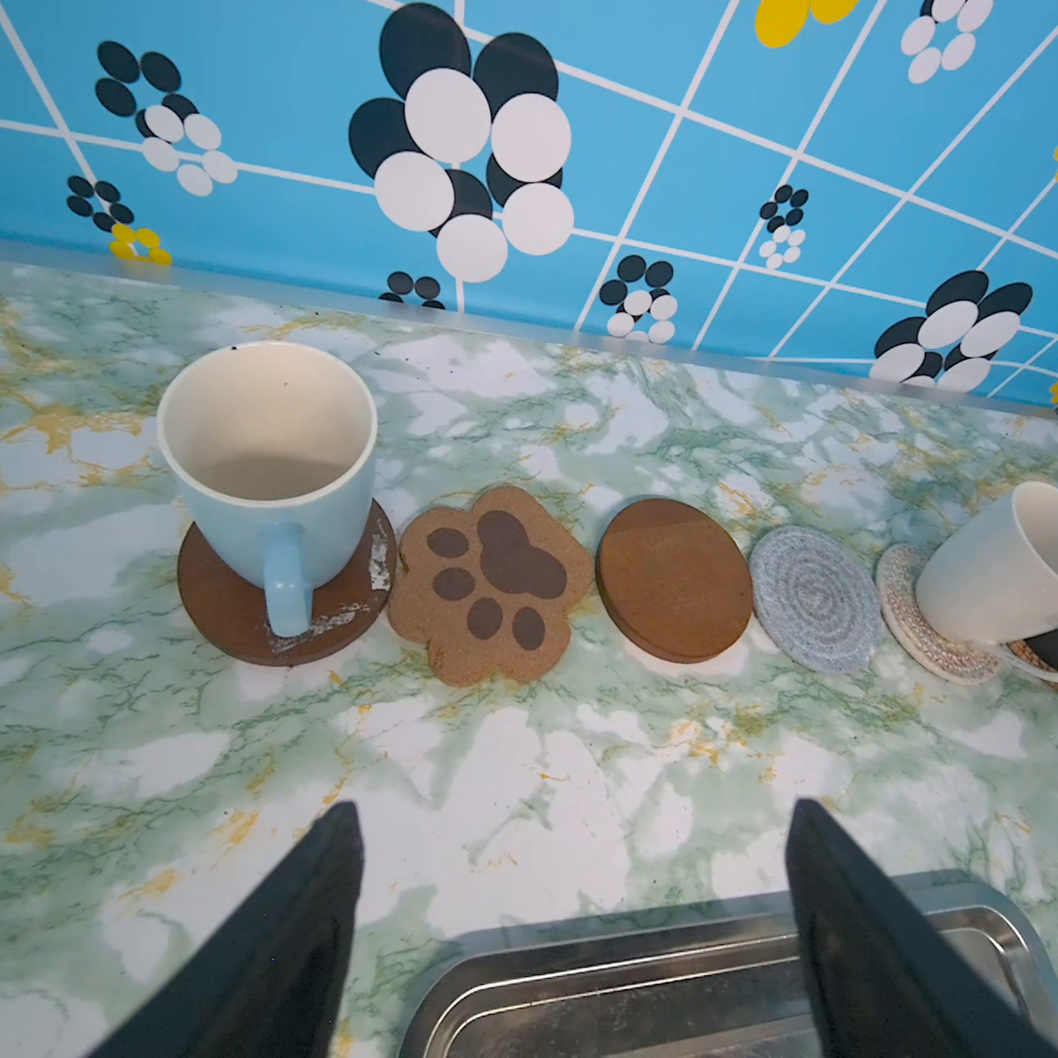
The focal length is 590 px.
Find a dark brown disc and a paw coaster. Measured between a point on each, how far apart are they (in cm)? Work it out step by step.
Dark brown disc: pixel (229, 615), depth: about 31.4 cm
Paw coaster: pixel (491, 587), depth: about 36.5 cm
Gap across the image: about 13.3 cm
Depth gap = 36.5 - 31.4 = 5.1 cm
Distance = sqrt(gap across the image^2 + depth gap^2) = sqrt(13.3^2 + 5.1^2) = 14.2 cm
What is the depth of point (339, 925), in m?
0.09
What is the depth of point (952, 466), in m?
0.56
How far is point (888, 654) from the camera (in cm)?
42.6
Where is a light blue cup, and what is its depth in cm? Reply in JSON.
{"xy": [265, 458], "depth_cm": 30.6}
